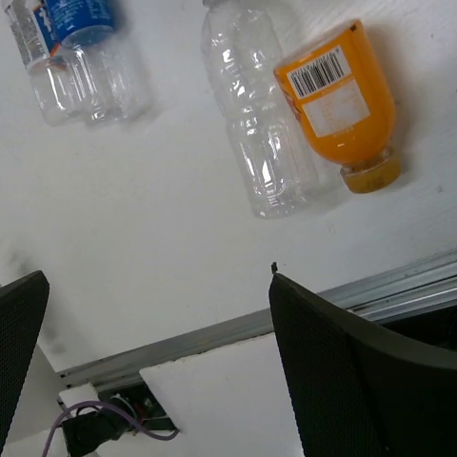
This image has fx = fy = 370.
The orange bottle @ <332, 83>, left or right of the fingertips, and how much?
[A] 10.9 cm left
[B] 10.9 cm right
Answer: B
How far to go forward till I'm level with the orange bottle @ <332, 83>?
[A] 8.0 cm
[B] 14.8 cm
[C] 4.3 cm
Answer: B
